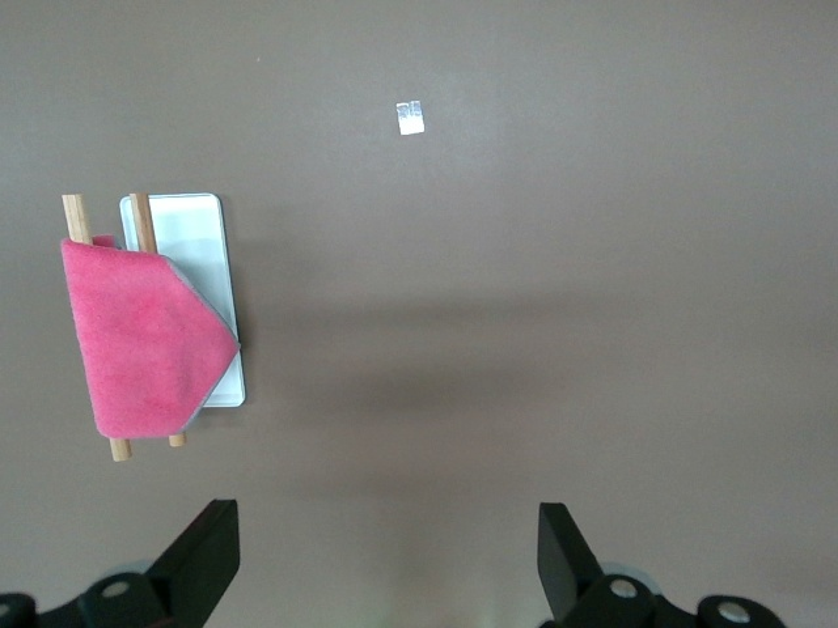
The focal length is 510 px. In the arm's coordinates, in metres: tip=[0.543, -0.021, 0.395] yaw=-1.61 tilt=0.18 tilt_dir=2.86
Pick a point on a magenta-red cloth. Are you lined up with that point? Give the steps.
Magenta-red cloth: at (159, 347)
Going straight down, the gripper lands at: (429, 281)
Error right in the picture ≈ -0.244 m
Error up in the picture ≈ -0.038 m
Picture right, in the arm's axes = (cos(yaw), sin(yaw)) = (cos(-1.61), sin(-1.61)) = (-0.039, -0.999)
Picture up, in the arm's axes = (-sin(yaw), cos(yaw)) = (0.999, -0.039)
Move = error right · picture right + error up · picture up = -0.244 · (-0.039, -0.999) + (-0.038) · (0.999, -0.039) = (-0.028, 0.245) m
New position = tip + move = (0.543, -0.021) + (-0.028, 0.245) = (0.515, 0.224) m
Length of the move = √((-0.028)² + 0.245²) = 0.247 m
Lined up (within 0.02 m)? 0.247 ≥ 0.02, so no
